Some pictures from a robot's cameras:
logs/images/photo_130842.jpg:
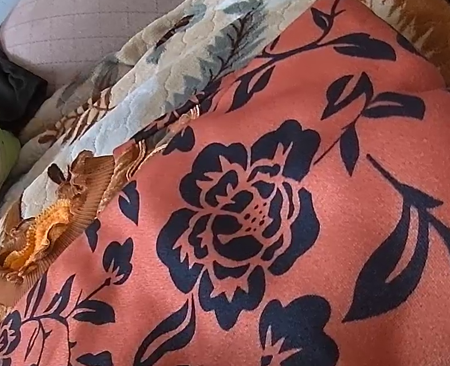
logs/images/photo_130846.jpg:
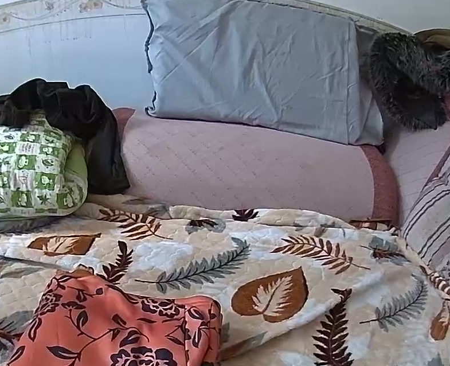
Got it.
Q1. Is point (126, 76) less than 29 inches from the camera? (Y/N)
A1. N

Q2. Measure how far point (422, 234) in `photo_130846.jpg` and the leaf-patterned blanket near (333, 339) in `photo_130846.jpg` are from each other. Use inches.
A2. 17.1 inches

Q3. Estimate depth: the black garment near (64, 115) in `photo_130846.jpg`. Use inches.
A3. 30.1 inches

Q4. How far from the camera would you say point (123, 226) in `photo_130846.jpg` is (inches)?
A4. 27.9 inches

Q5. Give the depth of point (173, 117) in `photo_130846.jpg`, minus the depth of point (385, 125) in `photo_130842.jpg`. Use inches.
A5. 31.6 inches

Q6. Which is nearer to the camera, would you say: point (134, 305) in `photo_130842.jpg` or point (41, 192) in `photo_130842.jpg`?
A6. point (134, 305) in `photo_130842.jpg`

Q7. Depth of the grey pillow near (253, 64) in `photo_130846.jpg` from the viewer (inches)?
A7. 34.9 inches

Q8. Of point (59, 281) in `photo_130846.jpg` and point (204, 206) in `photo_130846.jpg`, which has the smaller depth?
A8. point (59, 281) in `photo_130846.jpg`

